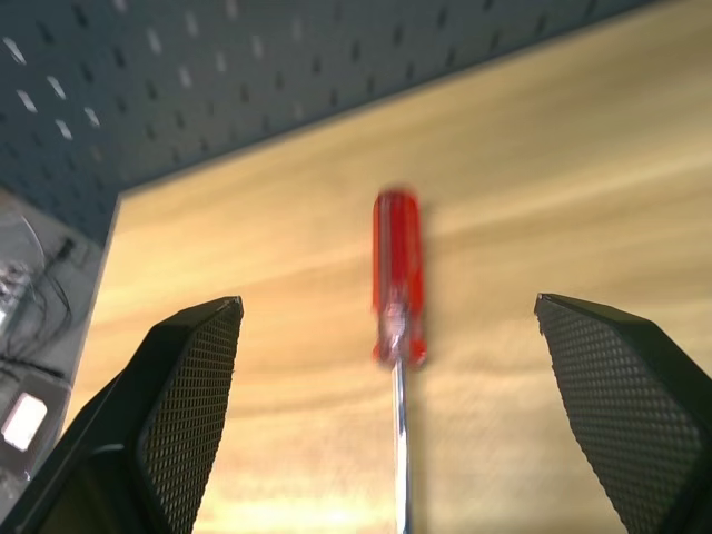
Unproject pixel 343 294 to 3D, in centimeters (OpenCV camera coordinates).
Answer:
(-0.7, 1.3, 22.8)

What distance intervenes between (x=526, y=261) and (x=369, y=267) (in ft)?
0.251

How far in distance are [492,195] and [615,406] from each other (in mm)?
160

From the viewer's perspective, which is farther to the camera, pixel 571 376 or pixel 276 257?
pixel 276 257

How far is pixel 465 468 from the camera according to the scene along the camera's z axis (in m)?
0.172

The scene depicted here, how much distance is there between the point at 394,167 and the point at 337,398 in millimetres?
131

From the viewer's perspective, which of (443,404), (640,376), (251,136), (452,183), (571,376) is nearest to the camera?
(640,376)

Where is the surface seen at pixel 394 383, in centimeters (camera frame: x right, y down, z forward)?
(1.7, 5.0, 19.4)

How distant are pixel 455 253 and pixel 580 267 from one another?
0.055 m

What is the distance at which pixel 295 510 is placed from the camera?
0.622ft

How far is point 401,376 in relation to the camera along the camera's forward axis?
0.194 m

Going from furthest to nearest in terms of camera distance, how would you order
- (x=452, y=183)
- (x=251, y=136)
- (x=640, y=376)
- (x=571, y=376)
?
(x=251, y=136)
(x=452, y=183)
(x=571, y=376)
(x=640, y=376)

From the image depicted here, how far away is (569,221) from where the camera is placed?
0.200m

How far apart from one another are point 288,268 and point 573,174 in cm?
15.5

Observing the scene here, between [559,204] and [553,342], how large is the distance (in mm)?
128

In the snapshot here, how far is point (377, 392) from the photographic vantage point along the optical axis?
7.78 inches

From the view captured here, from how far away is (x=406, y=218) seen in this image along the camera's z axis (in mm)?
223

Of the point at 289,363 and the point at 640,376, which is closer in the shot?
the point at 640,376

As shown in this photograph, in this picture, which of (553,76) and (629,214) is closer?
(629,214)

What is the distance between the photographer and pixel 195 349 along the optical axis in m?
0.074

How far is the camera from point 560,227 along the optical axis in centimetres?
20.0

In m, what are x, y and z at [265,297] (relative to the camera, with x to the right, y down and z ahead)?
(-0.051, 0.016, 0.248)

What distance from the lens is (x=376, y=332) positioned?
0.210 meters
